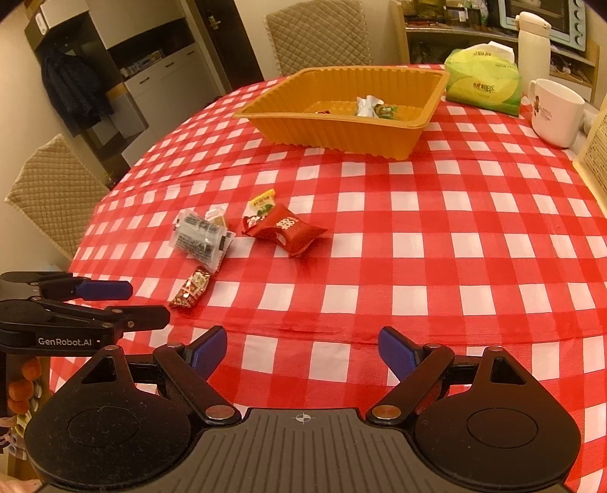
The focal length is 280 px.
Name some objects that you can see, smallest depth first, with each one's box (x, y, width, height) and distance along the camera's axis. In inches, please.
1. brown wrapped candy: [243, 204, 84, 54]; 9.8 in
2. brown wrapped candy: [169, 266, 42, 42]; 9.9 in
3. clear plastic snack packet: [170, 211, 65, 63]; 10.6 in
4. green tissue pack: [445, 44, 77, 72]; 11.7 in
5. yellow candy packet: [248, 189, 27, 28]; 11.9 in
6. clear plastic snack packet: [204, 206, 24, 22]; 13.0 in
7. orange plastic basket: [234, 66, 215, 94]; 17.9 in
8. beige quilted chair: [265, 0, 107, 75]; 36.1 in

